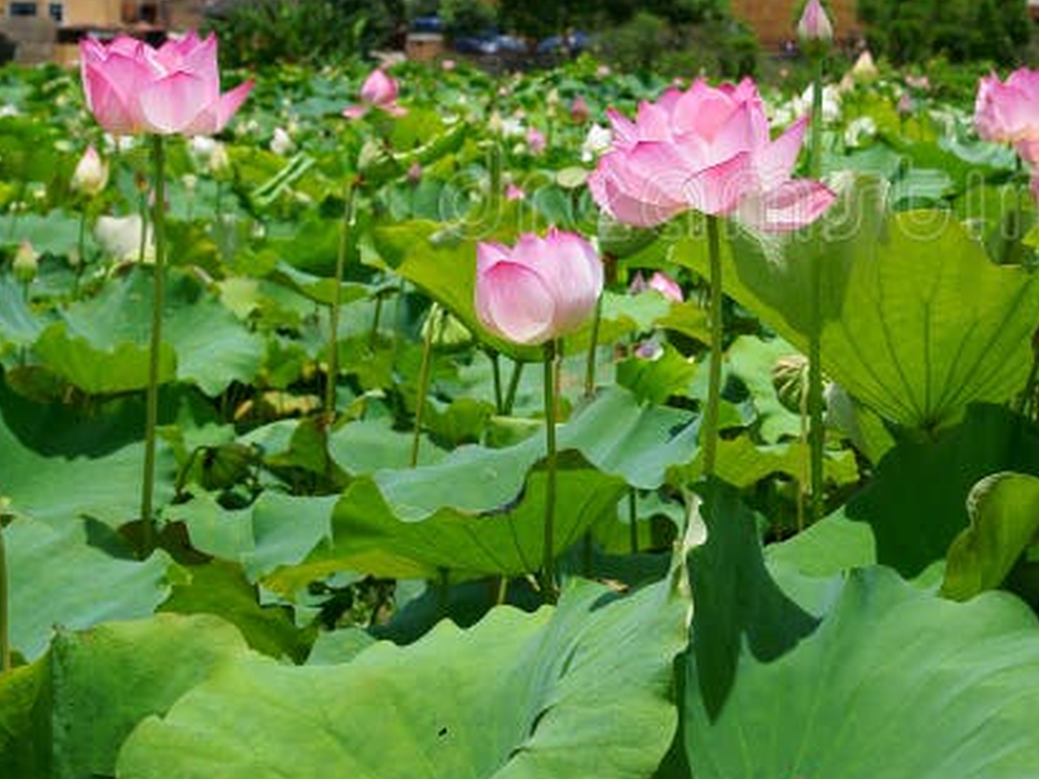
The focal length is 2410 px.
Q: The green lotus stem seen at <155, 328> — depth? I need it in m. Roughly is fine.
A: Approximately 2.9 m
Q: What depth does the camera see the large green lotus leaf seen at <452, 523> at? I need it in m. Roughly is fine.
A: Approximately 2.8 m
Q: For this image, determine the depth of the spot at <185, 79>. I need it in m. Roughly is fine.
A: Approximately 2.9 m
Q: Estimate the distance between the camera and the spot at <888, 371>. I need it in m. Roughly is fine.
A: Approximately 2.9 m
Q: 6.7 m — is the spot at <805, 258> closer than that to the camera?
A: Yes
